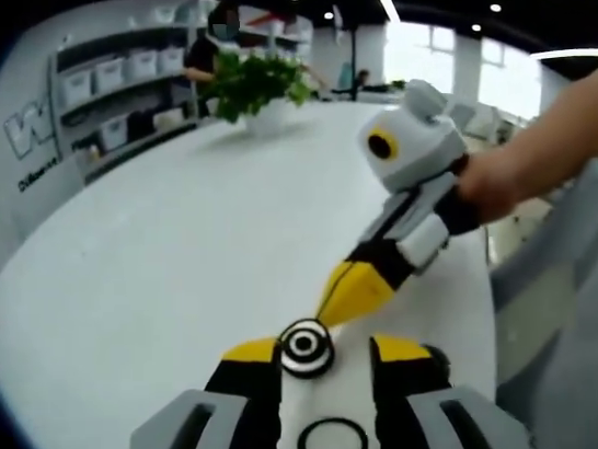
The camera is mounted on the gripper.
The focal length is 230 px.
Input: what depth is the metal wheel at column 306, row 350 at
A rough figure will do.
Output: The camera is 0.15 meters from the metal wheel at column 306, row 350.
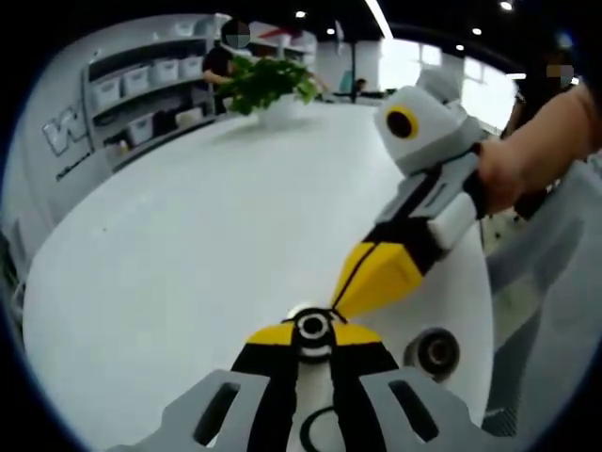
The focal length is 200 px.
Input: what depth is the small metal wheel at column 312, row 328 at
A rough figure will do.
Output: The camera is 0.13 meters from the small metal wheel at column 312, row 328.
